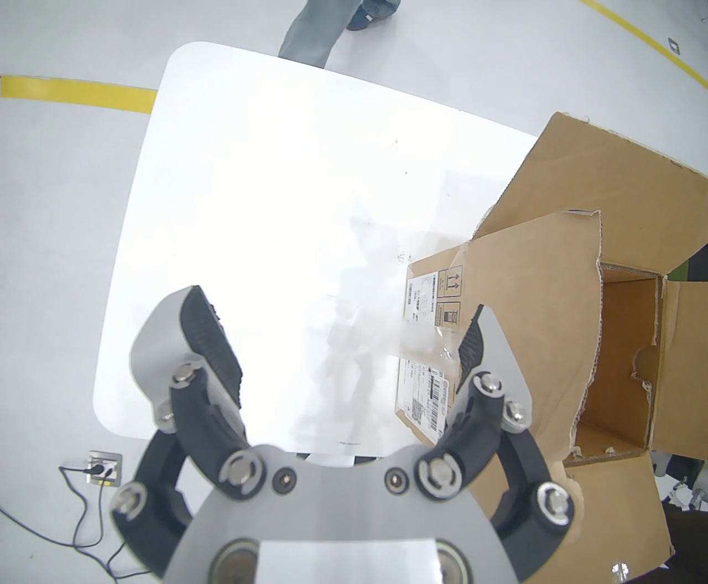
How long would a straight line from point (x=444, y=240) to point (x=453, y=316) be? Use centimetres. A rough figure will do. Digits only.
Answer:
21
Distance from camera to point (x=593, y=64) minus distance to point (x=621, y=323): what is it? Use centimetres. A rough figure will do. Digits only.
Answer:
100
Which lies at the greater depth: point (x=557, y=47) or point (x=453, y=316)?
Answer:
point (x=557, y=47)
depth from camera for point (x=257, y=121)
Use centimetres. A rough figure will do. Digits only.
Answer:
39
